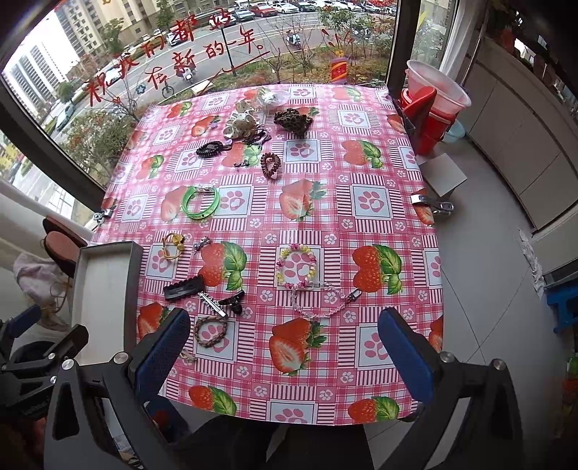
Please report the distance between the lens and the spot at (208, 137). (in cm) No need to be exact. Its depth is about 49 cm.
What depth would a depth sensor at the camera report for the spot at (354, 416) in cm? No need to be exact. 26 cm or so.
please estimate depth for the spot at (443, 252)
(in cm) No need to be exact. 89 cm or so.
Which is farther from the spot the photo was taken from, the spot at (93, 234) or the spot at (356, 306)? It's the spot at (93, 234).
